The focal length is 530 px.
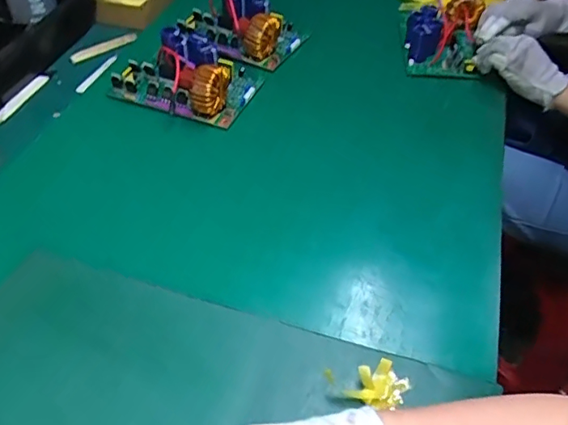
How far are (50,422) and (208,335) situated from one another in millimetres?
152

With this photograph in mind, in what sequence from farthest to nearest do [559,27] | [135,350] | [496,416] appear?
1. [559,27]
2. [135,350]
3. [496,416]

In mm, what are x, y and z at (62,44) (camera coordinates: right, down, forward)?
(-353, -268, 842)

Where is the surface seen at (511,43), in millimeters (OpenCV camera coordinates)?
(332, -247, 771)

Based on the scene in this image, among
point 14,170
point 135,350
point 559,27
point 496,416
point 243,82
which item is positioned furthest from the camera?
point 559,27

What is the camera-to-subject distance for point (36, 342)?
1.613 feet

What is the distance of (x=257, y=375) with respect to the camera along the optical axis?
0.488 metres

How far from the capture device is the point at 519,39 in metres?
0.782

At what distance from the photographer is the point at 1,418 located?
0.444 meters

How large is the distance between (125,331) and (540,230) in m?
0.640

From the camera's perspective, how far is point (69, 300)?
52.7 cm

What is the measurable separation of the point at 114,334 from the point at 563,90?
2.306 ft

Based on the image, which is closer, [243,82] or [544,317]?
[243,82]

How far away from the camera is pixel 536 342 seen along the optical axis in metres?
1.010

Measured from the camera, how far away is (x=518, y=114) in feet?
2.641

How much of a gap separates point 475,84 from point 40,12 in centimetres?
67.9

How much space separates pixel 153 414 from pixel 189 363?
5.6 centimetres

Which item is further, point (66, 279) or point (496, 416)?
point (66, 279)

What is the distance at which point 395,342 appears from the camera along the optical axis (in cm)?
50.7

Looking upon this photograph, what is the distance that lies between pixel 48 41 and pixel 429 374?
73.2 cm

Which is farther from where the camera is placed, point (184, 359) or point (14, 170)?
point (14, 170)

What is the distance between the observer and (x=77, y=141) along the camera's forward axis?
27.82 inches

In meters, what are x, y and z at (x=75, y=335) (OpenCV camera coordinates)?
(-0.198, 0.117, 0.501)
